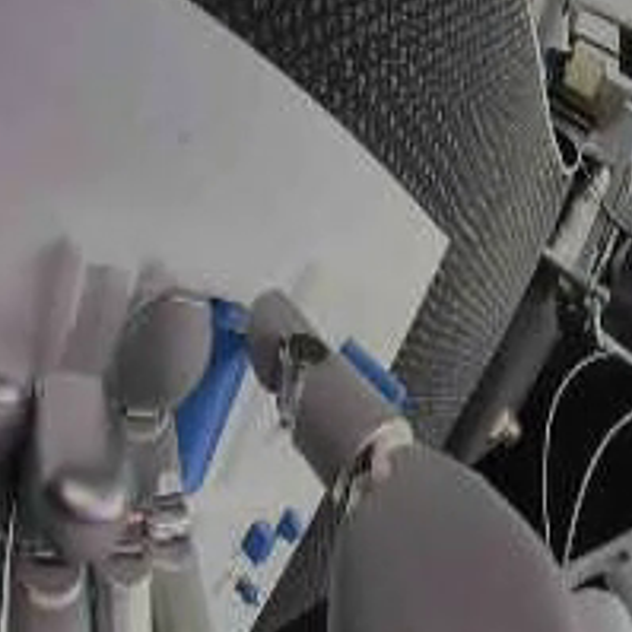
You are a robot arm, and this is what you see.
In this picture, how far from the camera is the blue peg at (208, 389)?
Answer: 13.5 cm
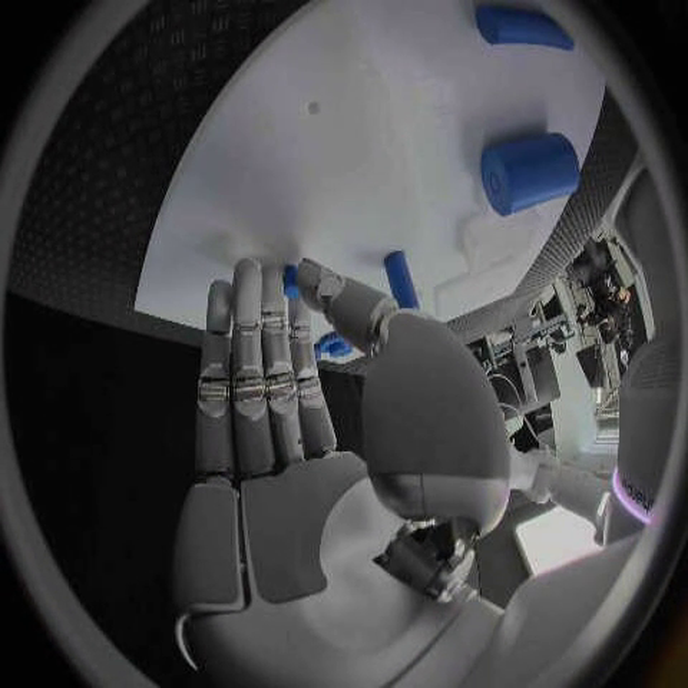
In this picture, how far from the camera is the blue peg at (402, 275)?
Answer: 12.5 cm
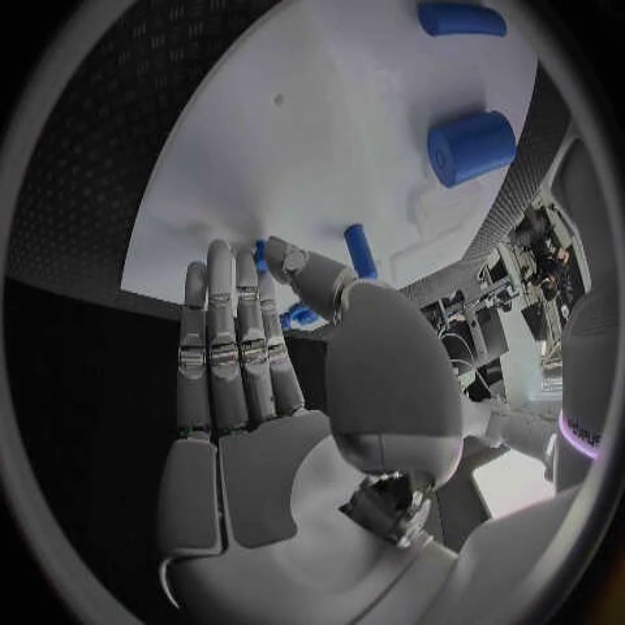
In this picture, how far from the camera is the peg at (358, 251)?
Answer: 12.7 cm
